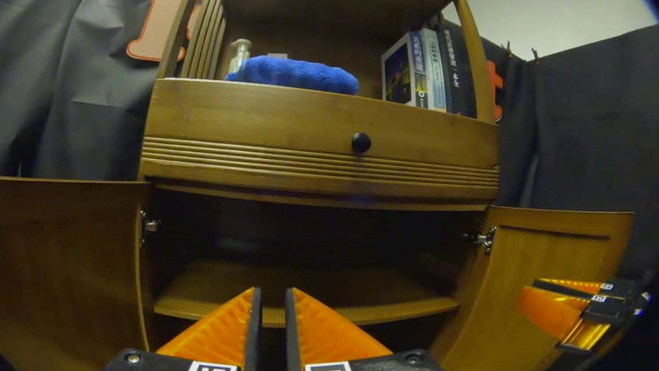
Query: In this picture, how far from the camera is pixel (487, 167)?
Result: Approx. 392 millimeters.
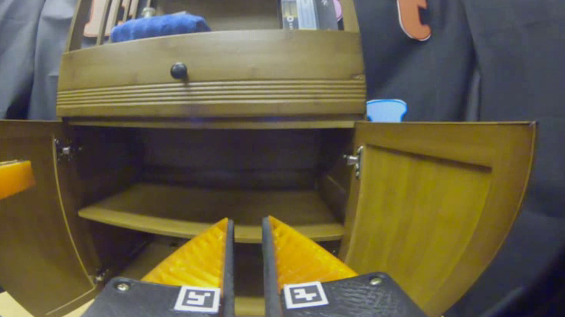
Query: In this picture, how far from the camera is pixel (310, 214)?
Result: Approx. 493 millimeters.
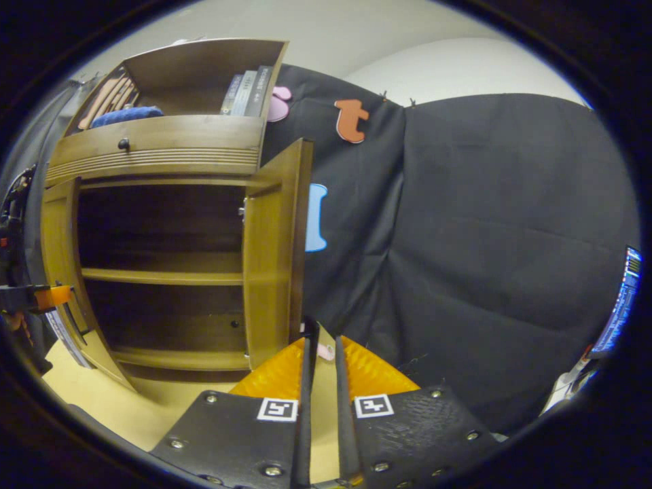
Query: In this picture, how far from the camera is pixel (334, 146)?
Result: Approx. 869 millimeters.
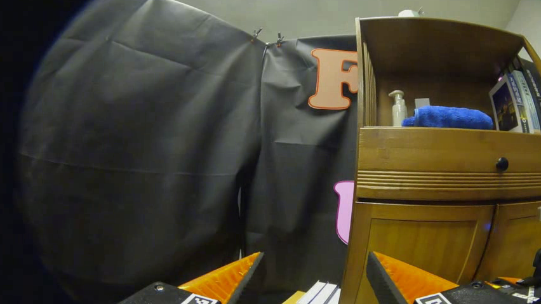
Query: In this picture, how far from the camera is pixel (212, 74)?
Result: Approx. 629 millimeters.
